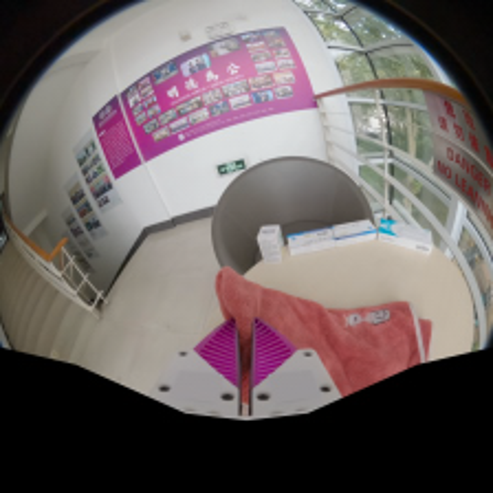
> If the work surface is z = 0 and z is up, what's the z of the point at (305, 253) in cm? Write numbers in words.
Zero centimetres.
